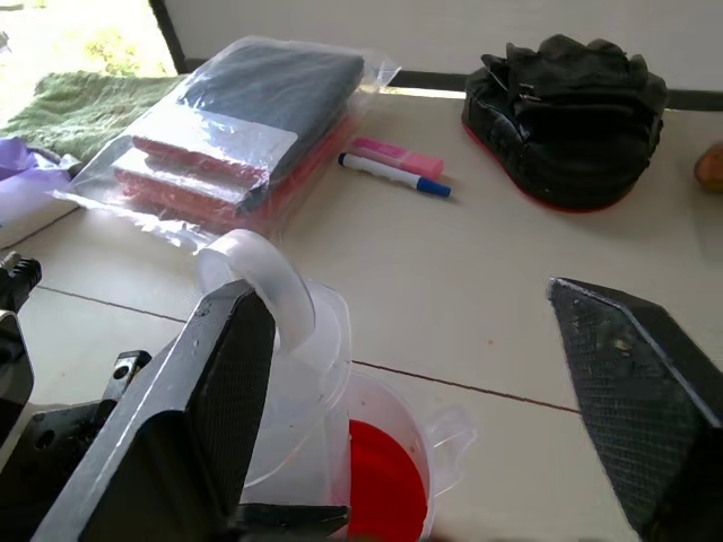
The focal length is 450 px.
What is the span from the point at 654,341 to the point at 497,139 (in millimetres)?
364

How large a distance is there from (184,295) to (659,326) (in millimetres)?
341

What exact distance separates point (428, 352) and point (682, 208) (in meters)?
0.267

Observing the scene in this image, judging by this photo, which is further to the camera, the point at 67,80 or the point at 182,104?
the point at 67,80

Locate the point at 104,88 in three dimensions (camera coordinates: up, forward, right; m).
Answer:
(0.246, 0.592, -0.337)

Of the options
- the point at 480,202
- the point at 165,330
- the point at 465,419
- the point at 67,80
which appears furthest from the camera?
the point at 67,80

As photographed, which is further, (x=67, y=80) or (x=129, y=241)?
(x=67, y=80)

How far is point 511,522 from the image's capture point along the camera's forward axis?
0.233 metres

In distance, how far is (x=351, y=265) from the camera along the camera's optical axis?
0.363m

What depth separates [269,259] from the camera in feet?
0.323

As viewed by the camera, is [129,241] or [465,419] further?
[129,241]

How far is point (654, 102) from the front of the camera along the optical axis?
364mm

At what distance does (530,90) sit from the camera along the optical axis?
0.364 metres

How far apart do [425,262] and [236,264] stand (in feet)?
0.900

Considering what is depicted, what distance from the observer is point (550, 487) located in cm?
24.2

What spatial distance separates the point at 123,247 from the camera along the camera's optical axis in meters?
0.399

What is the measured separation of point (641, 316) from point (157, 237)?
1.322 feet

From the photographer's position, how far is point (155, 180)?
1.308ft

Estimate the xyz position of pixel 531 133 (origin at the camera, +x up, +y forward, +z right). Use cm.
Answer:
(11.2, 36.1, 14.1)

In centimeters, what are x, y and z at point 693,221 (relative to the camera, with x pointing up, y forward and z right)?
(4.2, 37.0, 28.0)

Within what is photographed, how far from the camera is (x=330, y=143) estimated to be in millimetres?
443

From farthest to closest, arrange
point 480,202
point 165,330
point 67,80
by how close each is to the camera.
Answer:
point 67,80
point 480,202
point 165,330

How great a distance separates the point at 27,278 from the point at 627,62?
45.7 centimetres
